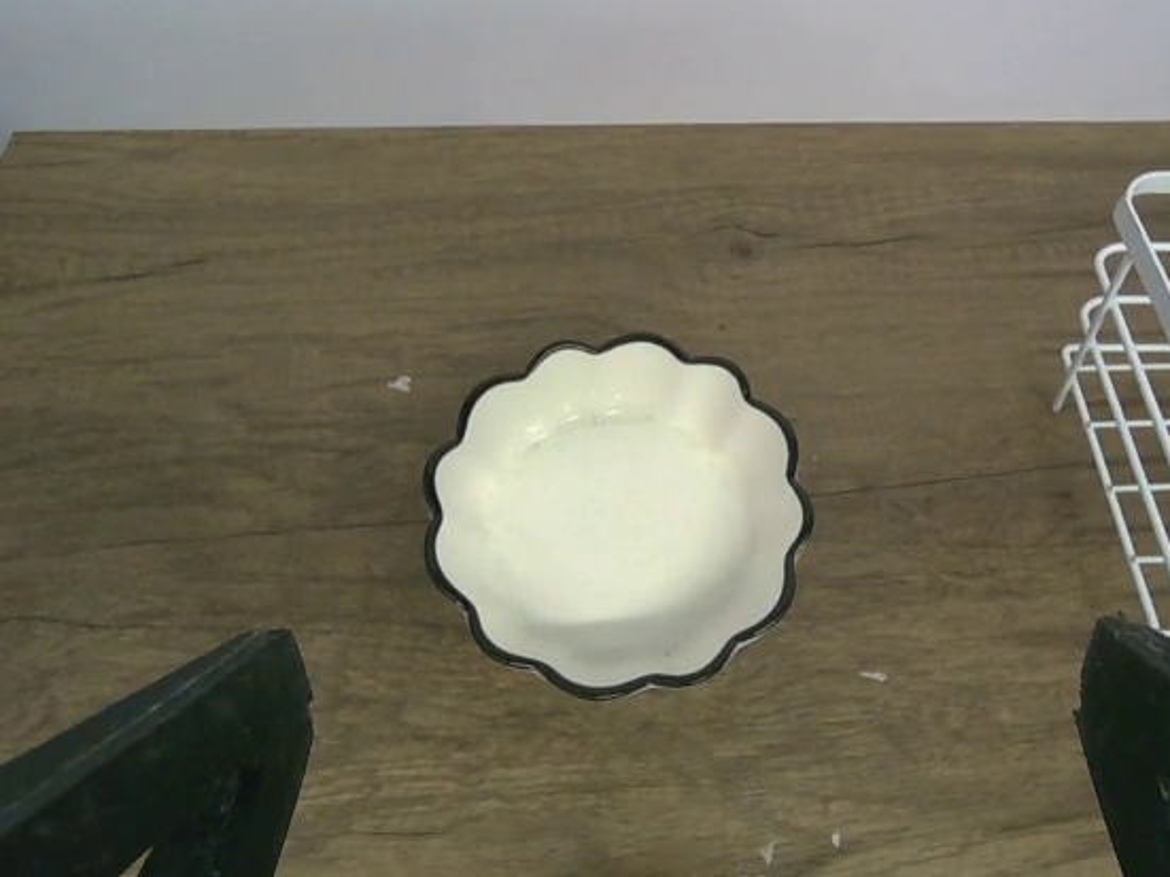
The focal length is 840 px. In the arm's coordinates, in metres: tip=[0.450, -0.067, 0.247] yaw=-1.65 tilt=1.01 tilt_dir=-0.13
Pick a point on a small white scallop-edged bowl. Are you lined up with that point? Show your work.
Small white scallop-edged bowl: pixel (621, 506)
Going straight down, the gripper lands at: (643, 834)
Gap right in the image ≈ -0.011 m
Gap up in the image ≈ 0.117 m
Image right, in the arm's axes = (cos(yaw), sin(yaw)) = (cos(-1.65), sin(-1.65)) = (-0.079, -0.997)
Image up, in the arm's axes = (-sin(yaw), cos(yaw)) = (0.997, -0.079)
Move = gap right × image right + gap up × image up = -0.011 × (-0.079, -0.997) + 0.117 × (0.997, -0.079) = (0.118, 0.002) m
Target = tip + move = (0.450, -0.067) + (0.118, 0.002) = (0.568, -0.065) m
Distance to move = √(0.118² + 0.002²) = 0.118 m
Lined up (within 0.02 m)? 0.118 ≥ 0.02, so no
